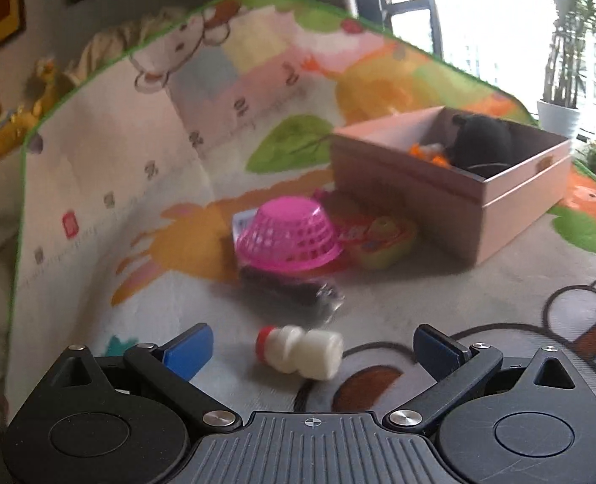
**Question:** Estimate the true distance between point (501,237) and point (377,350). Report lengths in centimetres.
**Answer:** roughly 13.2 centimetres

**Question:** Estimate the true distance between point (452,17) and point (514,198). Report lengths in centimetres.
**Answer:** roughly 291.1 centimetres

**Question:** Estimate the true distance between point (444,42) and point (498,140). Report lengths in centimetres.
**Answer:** roughly 283.7 centimetres

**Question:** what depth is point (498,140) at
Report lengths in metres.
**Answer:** roughly 0.271 metres

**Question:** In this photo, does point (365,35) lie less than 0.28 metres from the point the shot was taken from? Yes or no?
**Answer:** no

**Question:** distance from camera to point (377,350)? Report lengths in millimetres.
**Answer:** roughly 169 millimetres

